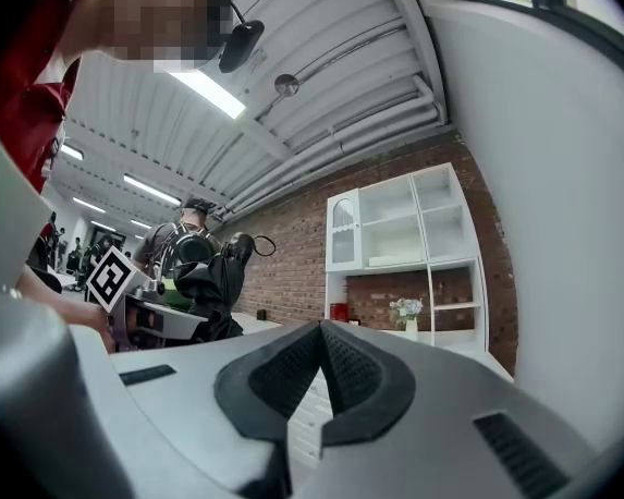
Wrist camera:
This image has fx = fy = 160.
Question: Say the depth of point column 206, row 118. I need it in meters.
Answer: approx. 1.580 m

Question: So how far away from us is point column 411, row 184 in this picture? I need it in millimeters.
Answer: approx. 985 mm

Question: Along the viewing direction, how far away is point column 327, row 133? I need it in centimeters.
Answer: approx. 179.2 cm

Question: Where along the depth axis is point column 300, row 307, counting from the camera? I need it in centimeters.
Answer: approx. 174.8 cm

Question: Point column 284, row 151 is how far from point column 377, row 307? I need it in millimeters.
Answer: approx. 2169 mm

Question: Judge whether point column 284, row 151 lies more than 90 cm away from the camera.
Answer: yes

